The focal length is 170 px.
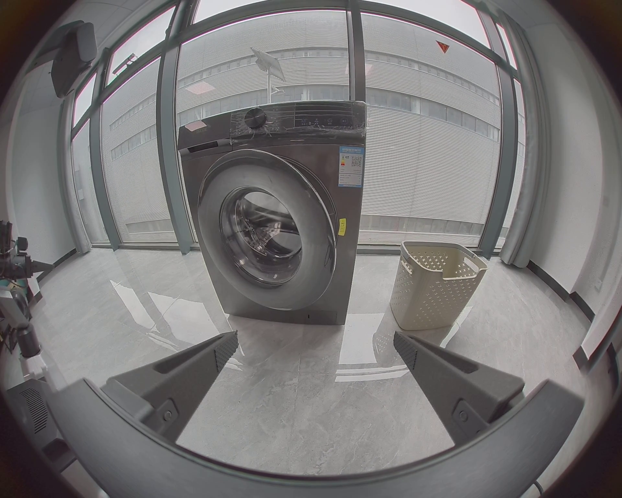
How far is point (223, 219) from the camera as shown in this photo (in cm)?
53.1

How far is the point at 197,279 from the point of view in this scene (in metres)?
1.022

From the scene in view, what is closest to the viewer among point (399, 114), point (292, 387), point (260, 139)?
point (260, 139)

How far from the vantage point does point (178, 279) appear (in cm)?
101.3

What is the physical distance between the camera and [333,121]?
36.8 centimetres

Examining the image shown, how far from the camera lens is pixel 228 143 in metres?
0.409

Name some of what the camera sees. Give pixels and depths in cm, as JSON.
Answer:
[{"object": "machine", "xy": [272, 227], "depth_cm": 55.1}, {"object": "basket", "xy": [438, 285], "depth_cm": 53.5}]

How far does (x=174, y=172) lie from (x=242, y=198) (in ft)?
3.956

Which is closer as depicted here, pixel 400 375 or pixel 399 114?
pixel 400 375

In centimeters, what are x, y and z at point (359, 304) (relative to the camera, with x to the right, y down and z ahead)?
(25.3, 30.3, 84.5)

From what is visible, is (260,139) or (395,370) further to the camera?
(395,370)

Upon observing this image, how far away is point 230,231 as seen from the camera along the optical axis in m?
0.556

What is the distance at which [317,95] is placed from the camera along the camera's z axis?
0.902 meters

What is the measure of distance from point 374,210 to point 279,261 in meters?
0.912

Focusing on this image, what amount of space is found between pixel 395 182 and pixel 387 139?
1.006 ft

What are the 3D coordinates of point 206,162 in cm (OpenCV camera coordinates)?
(-33.1, -26.7, 44.0)

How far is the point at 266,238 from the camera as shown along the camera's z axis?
58.0cm

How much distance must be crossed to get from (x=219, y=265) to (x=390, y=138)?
125.0cm
